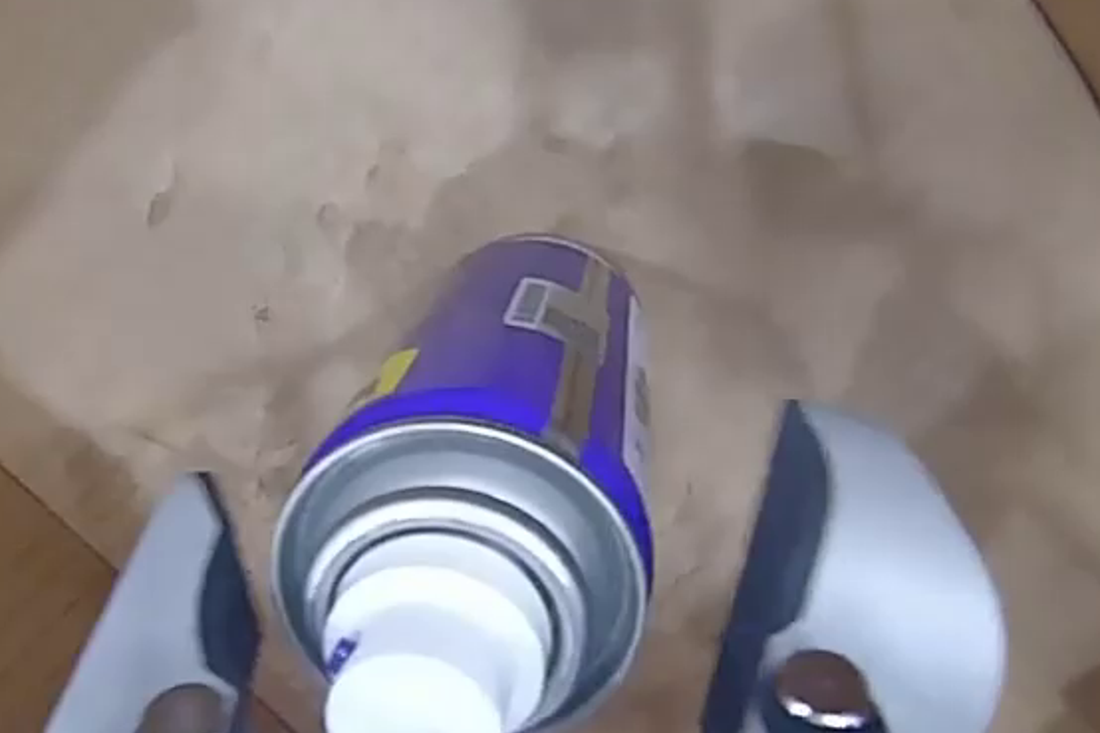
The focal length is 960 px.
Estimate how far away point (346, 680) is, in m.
0.089
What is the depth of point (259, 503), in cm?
22.4
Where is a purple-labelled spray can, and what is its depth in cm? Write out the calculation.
Location: (463, 543)
Opposite edges: (279, 518), (649, 512)
Span in the image = sqrt((649 - 279)^2 + (518 - 512)^2) = 370 px
Actual span: about 4.1 cm
Depth = focal length * actual span / span in the image = 960 * 4.1 / 370 = 10.6 cm
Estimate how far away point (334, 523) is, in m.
0.104
